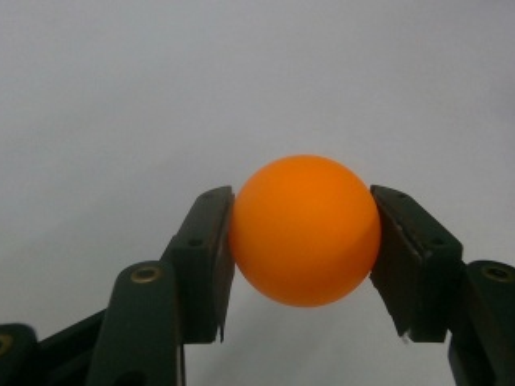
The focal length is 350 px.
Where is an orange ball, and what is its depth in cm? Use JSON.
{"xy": [306, 222], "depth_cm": 6.8}
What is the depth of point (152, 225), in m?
0.181
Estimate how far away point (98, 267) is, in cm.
16.5
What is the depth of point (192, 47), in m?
0.248
